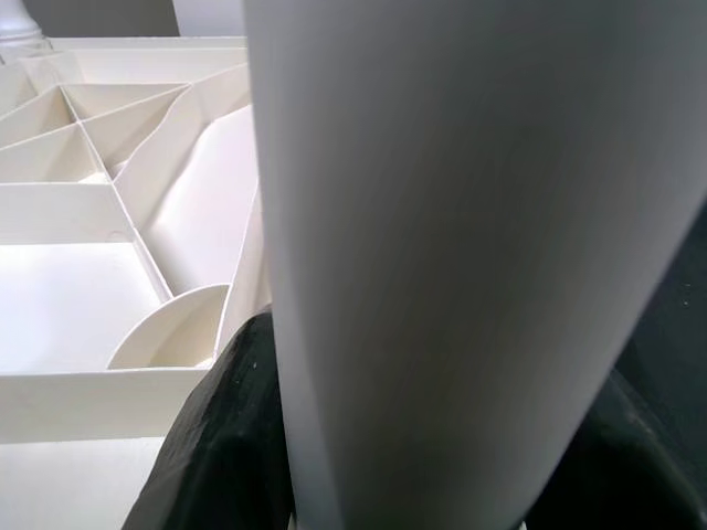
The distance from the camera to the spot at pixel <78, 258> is 200 millimeters.
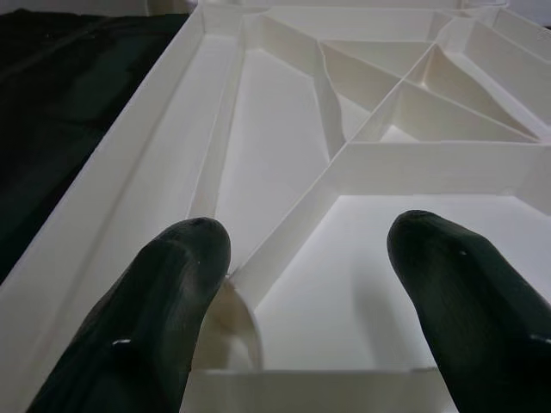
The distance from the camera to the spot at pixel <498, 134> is 193 millimeters.
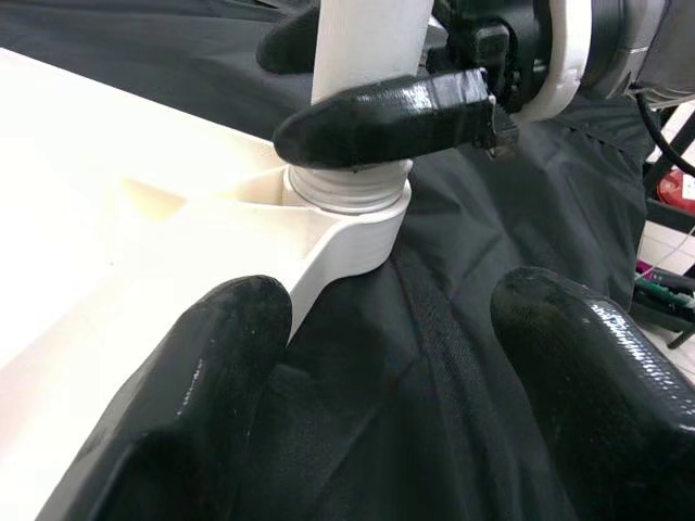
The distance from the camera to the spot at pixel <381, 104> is 135 millimeters.
